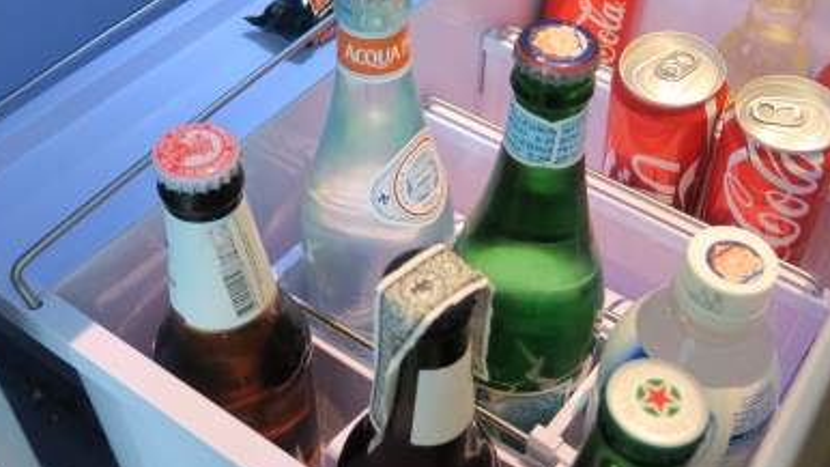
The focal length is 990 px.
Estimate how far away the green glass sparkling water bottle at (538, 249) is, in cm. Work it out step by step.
Endpoints: (523, 31), (533, 427)
Real span ~ 23.4 cm
Apparent span = sqrt((533 - 523)**2 + (427 - 31)**2) = 396 px
Distance from the camera = focal length * real span / apparent span = 990 * 23.4 / 396 = 58.5 cm
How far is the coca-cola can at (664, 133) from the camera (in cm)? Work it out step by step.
Endpoints: (687, 33), (646, 194)
Real span ~ 11.2 cm
Apparent span = sqrt((687 - 646)**2 + (194 - 33)**2) = 166 px
Distance from the camera = focal length * real span / apparent span = 990 * 11.2 / 166 = 66.8 cm
